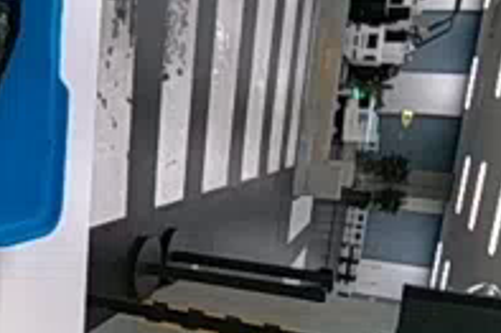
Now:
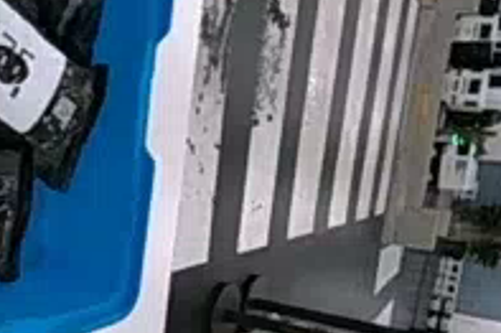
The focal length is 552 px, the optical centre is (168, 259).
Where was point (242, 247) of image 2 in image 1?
[159, 202]
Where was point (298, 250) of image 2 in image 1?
[213, 203]
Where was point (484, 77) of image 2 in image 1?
[380, 32]
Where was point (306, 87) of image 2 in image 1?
[213, 41]
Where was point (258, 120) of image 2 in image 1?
[168, 74]
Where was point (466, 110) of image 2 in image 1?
[366, 64]
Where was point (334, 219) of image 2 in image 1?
[246, 173]
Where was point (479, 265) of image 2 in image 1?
[382, 213]
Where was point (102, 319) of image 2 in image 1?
[30, 233]
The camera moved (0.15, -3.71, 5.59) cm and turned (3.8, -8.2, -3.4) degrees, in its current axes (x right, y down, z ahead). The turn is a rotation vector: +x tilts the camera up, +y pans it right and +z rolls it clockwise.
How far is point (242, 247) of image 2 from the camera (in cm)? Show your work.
In image 1: (159, 202)
Lens distortion: small
Corrected for the turn = (159, 202) rotated by (-3.8, 8.2, 3.4) degrees = (241, 240)
Parallax in y = 240 - 247 = -7 px, too small to triangulate
Depth ≈ 279.4 cm
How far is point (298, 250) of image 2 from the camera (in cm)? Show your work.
In image 1: (213, 203)
Lens distortion: small
Corrected for the turn = (213, 203) rotated by (-3.8, 8.2, 3.4) degrees = (296, 244)
Parallax in y = 244 - 250 = -6 px, too small to triangulate
Depth ≈ 365.6 cm
